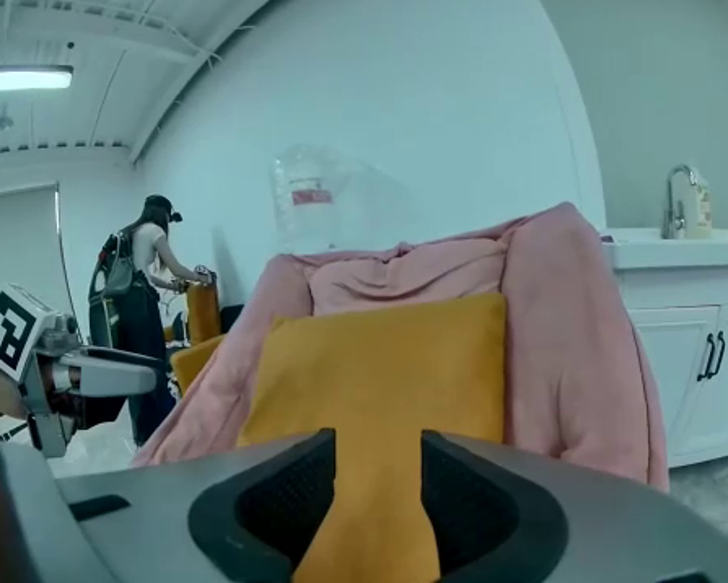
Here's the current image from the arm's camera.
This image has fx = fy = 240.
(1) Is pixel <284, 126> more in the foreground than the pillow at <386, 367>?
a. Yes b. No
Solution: b. No
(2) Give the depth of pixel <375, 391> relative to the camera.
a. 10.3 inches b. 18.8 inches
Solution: a. 10.3 inches
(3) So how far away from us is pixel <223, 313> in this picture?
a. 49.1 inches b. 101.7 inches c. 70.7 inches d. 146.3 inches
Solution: c. 70.7 inches
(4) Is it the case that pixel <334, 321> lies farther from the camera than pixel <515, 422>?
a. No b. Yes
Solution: b. Yes
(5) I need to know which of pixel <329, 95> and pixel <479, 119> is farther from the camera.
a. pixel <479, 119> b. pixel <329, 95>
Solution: b. pixel <329, 95>
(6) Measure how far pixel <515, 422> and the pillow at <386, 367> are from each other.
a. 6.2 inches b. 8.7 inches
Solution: a. 6.2 inches
